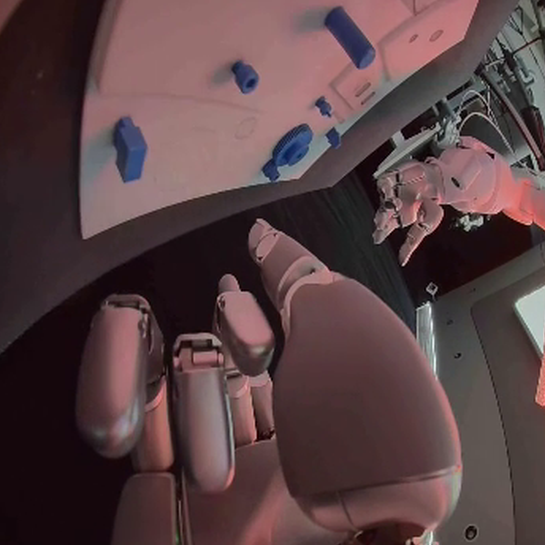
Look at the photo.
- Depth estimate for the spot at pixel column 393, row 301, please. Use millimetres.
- About 1985 mm.
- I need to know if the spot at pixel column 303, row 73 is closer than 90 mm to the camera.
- No.
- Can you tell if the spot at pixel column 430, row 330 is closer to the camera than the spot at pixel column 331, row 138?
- No.
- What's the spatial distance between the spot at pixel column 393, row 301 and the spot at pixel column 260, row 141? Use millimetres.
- About 2189 mm.
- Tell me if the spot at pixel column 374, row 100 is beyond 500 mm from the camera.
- No.
